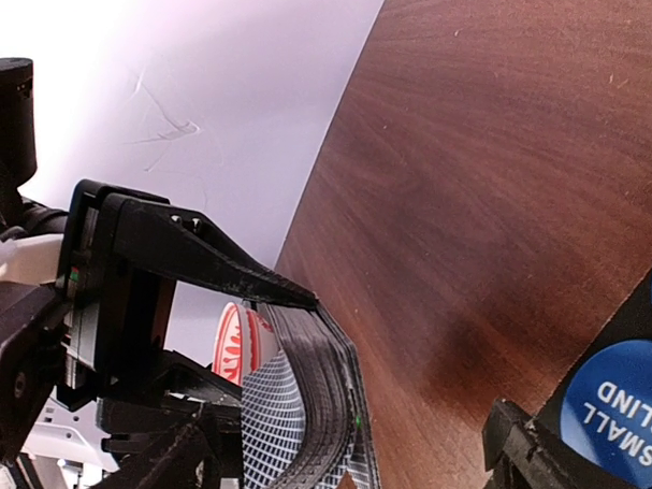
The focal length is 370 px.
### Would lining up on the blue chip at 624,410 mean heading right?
yes

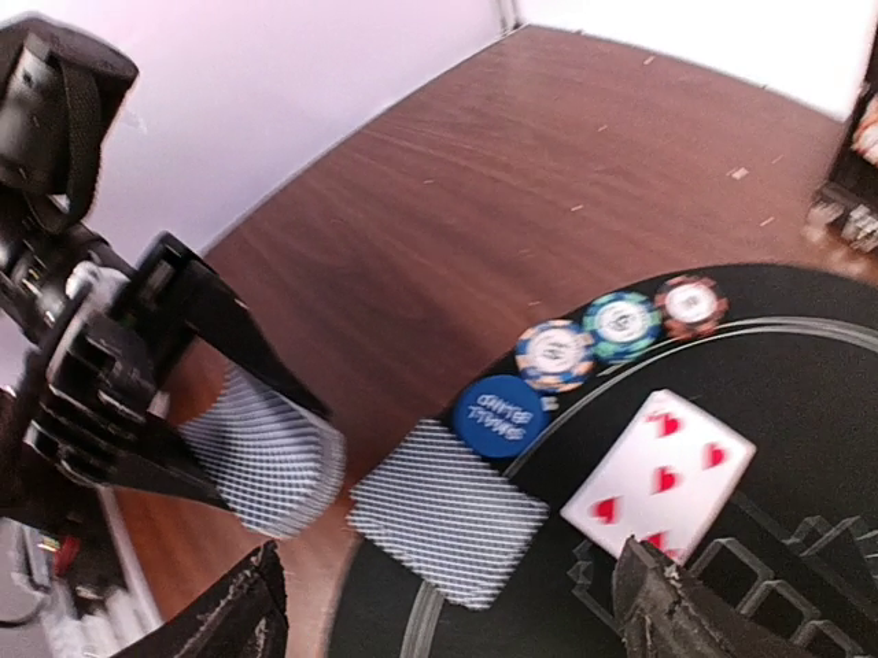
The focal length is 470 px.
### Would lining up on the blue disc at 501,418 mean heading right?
yes

